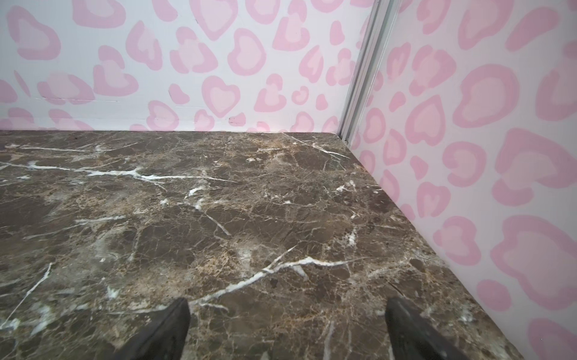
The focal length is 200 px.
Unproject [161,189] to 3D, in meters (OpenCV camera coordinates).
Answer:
(-0.168, 0.011, 0.272)

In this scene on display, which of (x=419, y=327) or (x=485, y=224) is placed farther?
(x=485, y=224)

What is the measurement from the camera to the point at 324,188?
0.319 meters

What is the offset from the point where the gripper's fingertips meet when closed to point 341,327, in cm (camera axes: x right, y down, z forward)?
(4.9, 7.1, 8.4)

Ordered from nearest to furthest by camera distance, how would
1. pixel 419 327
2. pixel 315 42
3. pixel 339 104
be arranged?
pixel 419 327 → pixel 315 42 → pixel 339 104

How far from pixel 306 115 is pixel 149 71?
314 millimetres

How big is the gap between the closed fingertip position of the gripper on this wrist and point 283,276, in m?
0.118

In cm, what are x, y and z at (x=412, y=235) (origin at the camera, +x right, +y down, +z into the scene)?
(16.7, 6.9, 27.0)

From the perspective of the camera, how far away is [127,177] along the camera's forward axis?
0.280 metres

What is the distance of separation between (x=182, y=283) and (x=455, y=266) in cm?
35.6

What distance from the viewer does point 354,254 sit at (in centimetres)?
23.6

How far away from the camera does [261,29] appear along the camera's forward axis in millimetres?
360

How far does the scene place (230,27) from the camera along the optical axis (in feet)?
1.143

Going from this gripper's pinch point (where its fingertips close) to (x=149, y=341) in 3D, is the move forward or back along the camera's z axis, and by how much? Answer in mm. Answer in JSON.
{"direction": "back", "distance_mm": 27}

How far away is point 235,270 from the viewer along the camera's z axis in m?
0.204

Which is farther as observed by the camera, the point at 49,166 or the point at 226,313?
the point at 49,166

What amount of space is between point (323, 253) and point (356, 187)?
141 mm

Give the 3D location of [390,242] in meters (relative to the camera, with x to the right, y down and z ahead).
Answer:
(0.131, 0.074, 0.256)

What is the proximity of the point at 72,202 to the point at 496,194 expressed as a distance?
0.508 m

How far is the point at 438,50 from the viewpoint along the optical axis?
305 millimetres

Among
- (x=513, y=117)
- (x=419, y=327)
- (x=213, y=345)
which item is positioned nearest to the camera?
(x=419, y=327)

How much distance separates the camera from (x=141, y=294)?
177mm

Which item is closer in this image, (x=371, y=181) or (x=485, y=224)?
(x=485, y=224)

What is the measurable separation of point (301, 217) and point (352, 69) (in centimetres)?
34.2

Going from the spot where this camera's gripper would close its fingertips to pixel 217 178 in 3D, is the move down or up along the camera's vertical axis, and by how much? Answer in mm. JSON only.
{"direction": "up", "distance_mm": 53}

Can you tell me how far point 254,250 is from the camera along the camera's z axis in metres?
0.223

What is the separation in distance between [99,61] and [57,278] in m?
0.324
